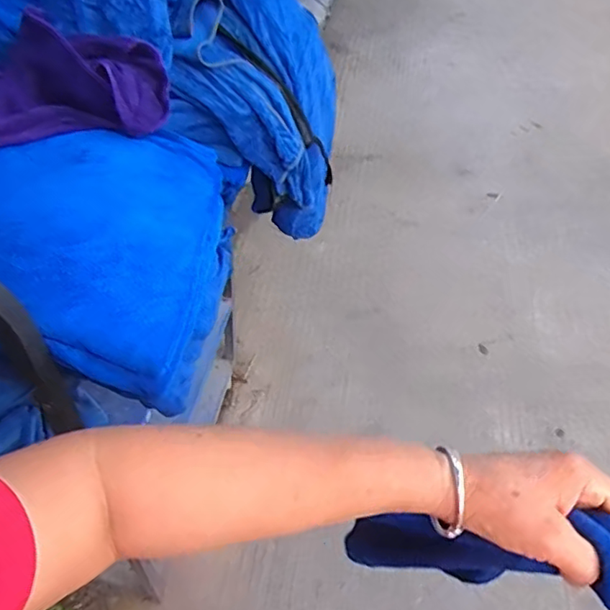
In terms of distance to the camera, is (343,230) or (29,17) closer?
(29,17)

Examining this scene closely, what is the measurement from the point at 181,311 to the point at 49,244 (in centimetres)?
14.6

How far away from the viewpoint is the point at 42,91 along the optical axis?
0.65m

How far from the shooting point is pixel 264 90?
0.73 m

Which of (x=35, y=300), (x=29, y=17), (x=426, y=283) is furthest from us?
(x=426, y=283)

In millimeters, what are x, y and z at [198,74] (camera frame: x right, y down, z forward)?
(-135, -293, 705)

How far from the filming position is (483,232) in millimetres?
2147

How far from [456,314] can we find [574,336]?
1.199 ft

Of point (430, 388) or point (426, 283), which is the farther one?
point (426, 283)

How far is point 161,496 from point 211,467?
33 millimetres

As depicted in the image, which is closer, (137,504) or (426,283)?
(137,504)

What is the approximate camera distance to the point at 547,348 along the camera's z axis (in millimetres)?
1807

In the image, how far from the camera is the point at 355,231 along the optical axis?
6.903 ft

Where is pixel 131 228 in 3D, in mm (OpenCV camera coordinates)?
(-183, -81, 585)

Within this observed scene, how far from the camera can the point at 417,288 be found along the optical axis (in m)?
1.90

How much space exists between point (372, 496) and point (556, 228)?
2.14m

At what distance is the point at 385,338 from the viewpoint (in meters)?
1.78

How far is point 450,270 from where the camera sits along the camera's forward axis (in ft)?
6.51

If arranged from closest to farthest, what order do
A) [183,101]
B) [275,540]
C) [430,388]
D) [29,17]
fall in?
[29,17] < [183,101] < [275,540] < [430,388]

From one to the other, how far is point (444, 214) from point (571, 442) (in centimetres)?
95.0

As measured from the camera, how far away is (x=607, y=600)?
324 millimetres

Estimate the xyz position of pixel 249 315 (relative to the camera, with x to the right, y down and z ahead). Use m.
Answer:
(-0.171, 0.032, 1.745)

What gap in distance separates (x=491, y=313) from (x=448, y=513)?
1.61 metres
